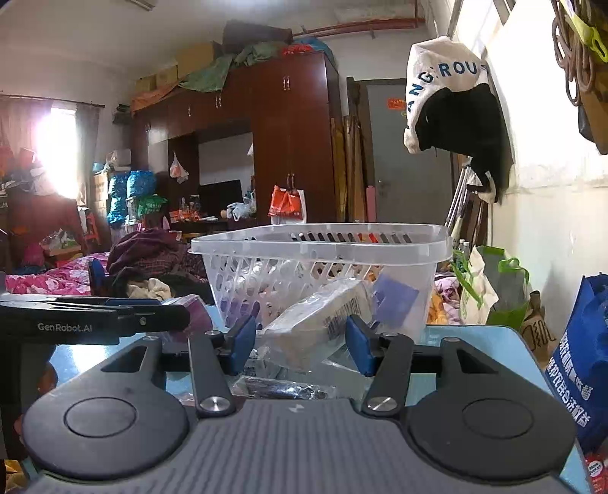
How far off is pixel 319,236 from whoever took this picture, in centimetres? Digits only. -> 43.1
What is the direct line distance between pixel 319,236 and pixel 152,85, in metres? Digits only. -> 3.721
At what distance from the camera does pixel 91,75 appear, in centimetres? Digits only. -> 244.4
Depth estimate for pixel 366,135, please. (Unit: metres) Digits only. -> 2.566
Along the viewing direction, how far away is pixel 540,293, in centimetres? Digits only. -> 69.9
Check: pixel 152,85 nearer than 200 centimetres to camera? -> No.
